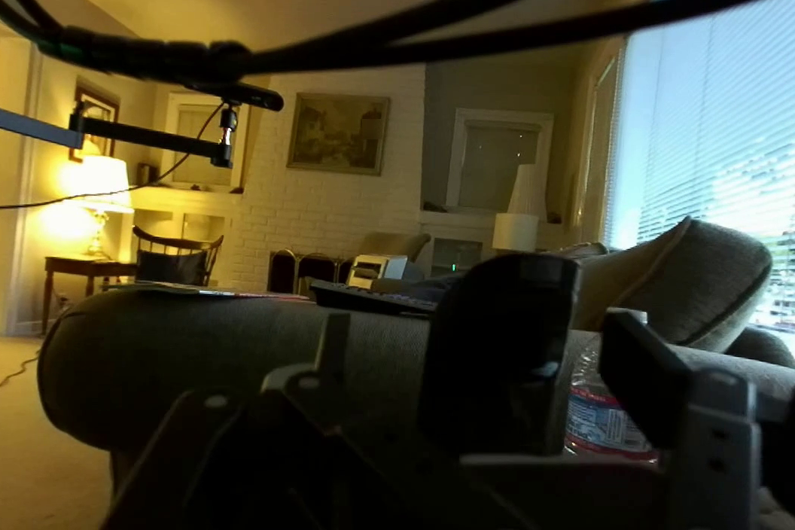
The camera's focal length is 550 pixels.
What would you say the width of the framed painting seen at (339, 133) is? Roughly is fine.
70 cm
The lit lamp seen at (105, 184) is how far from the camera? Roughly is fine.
428 cm
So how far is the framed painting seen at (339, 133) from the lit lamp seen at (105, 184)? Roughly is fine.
188 cm
